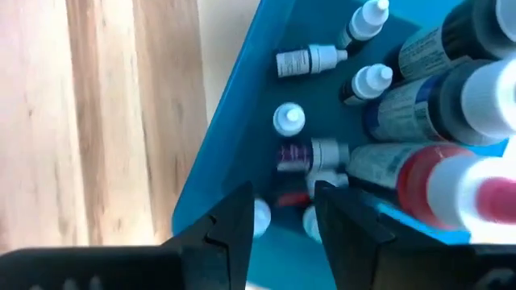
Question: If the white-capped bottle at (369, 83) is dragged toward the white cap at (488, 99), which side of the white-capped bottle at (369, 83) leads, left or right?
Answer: Right.

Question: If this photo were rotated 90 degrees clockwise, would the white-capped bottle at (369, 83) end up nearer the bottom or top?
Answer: Bottom.

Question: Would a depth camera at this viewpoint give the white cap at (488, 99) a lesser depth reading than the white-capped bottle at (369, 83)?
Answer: Yes.

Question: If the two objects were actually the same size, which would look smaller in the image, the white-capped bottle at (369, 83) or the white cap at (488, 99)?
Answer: The white-capped bottle.

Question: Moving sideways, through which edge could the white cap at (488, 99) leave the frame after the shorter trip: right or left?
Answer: Right.

